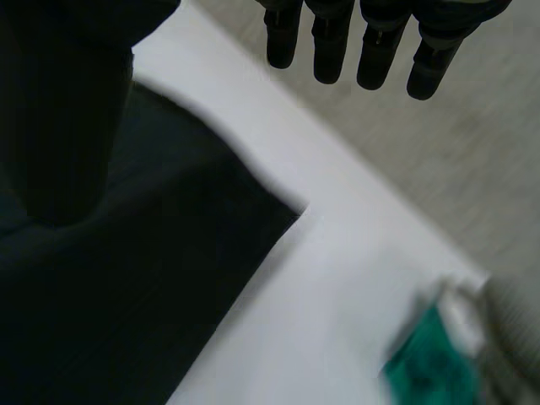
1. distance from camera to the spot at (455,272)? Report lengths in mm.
~509 millimetres
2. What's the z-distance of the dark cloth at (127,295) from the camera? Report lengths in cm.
~18.3 centimetres
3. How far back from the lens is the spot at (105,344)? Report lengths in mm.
~162 millimetres
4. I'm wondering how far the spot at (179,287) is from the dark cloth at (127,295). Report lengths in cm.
~3.0 centimetres
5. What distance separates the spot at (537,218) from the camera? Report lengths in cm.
~52.4 centimetres
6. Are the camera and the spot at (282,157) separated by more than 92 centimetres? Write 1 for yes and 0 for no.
0
